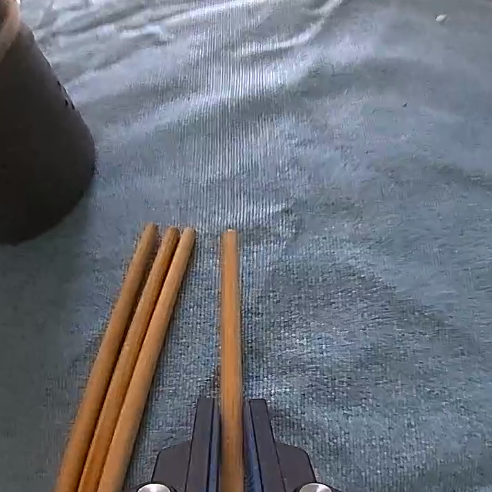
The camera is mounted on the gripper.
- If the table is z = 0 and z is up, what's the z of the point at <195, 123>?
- ~0.0 cm
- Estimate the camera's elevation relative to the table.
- ~13.7 cm
